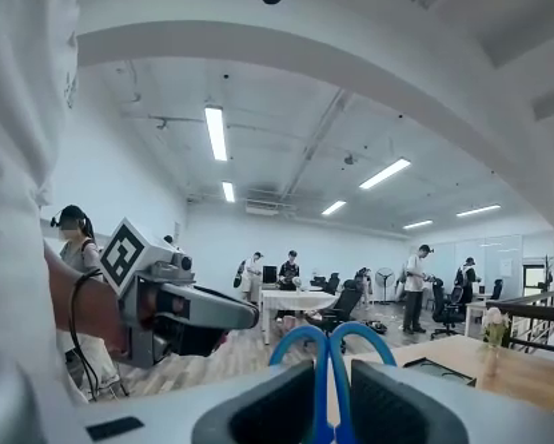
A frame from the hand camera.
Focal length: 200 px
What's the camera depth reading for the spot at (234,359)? About 2.26 m
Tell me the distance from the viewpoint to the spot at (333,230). About 6.16 m
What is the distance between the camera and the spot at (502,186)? About 3.20 m
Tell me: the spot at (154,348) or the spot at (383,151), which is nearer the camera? The spot at (154,348)
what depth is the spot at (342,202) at About 4.74 m
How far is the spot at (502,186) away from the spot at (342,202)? About 4.36 m
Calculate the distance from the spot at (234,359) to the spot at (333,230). About 4.79 m
